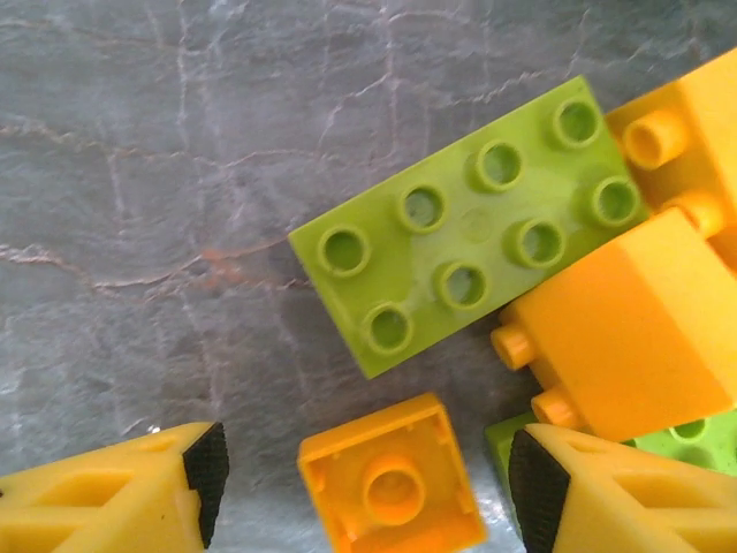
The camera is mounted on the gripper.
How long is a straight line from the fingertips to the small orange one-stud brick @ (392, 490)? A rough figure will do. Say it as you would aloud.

One centimetre

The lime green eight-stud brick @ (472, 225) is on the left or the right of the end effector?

Right

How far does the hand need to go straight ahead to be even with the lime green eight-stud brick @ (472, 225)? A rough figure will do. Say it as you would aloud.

One centimetre

